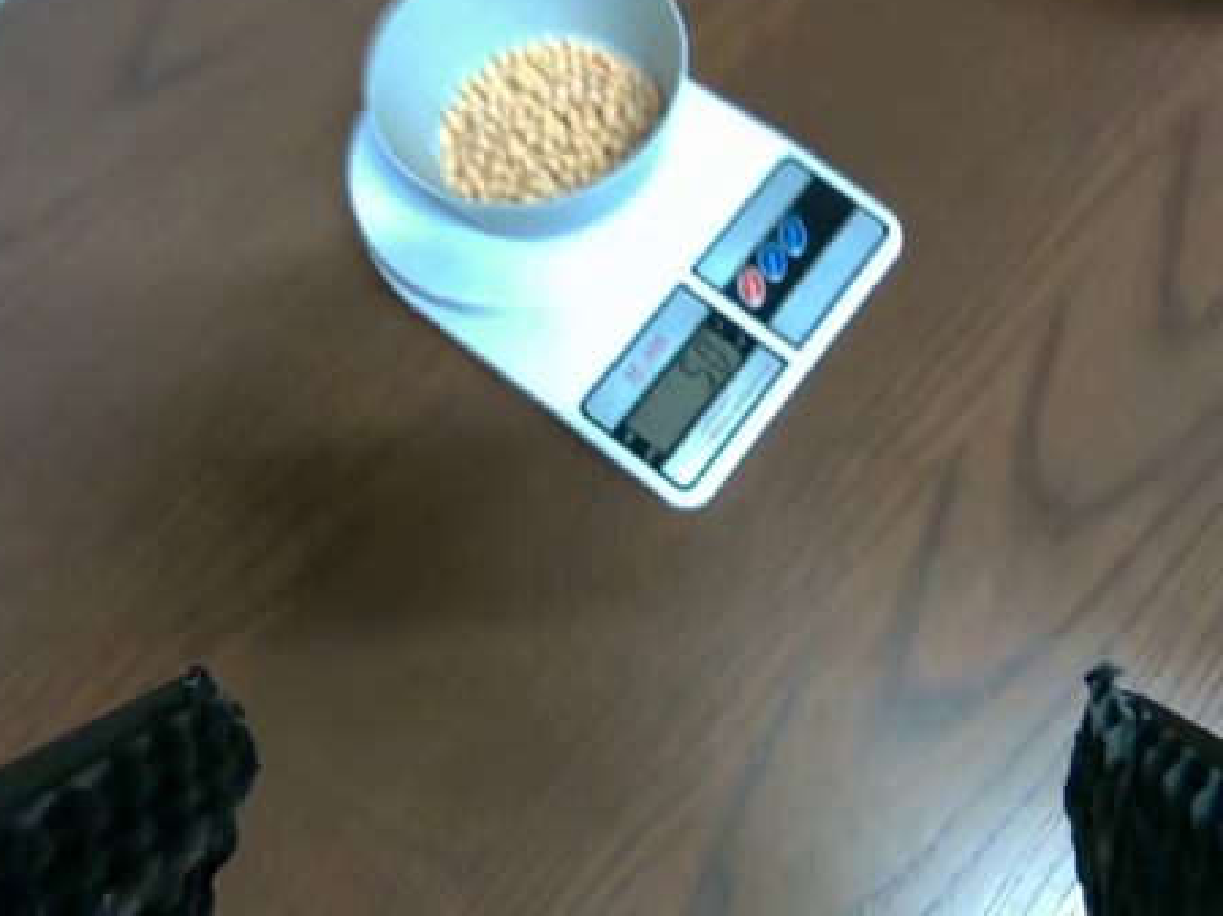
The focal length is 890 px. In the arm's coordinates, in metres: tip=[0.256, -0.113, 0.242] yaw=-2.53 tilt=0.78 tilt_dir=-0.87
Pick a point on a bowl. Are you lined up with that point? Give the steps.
Bowl: at (411, 61)
Spot straight below the gripper: (721, 724)
Error right in the image ≈ -0.116 m
Error up in the image ≈ 0.246 m
Image right, in the arm's axes = (cos(yaw), sin(yaw)) = (cos(-2.53), sin(-2.53)) = (-0.819, -0.574)
Image up, in the arm's axes = (-sin(yaw), cos(yaw)) = (0.574, -0.819)
Move = error right × image right + error up × image up = -0.116 × (-0.819, -0.574) + 0.246 × (0.574, -0.819) = (0.236, -0.135) m
New position = tip + move = (0.256, -0.113) + (0.236, -0.135) = (0.492, -0.248) m
Distance to move = √(0.236² + (-0.135)²) = 0.272 m
Lined up (within 0.02 m)? 0.272 ≥ 0.02, so no
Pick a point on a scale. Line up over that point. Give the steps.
Scale: at (699, 371)
Spot straight below the gripper: (721, 724)
Error right in the image ≈ -0.006 m
Error up in the image ≈ 0.134 m
Image right, in the arm's axes = (cos(yaw), sin(yaw)) = (cos(-2.53), sin(-2.53)) = (-0.819, -0.574)
Image up, in the arm's axes = (-sin(yaw), cos(yaw)) = (0.574, -0.819)
Move = error right × image right + error up × image up = -0.006 × (-0.819, -0.574) + 0.134 × (0.574, -0.819) = (0.082, -0.106) m
New position = tip + move = (0.256, -0.113) + (0.082, -0.106) = (0.338, -0.219) m
Distance to move = √(0.082² + (-0.106)²) = 0.134 m
Lined up before moving (within 0.02 m)? 0.134 ≥ 0.02, so no
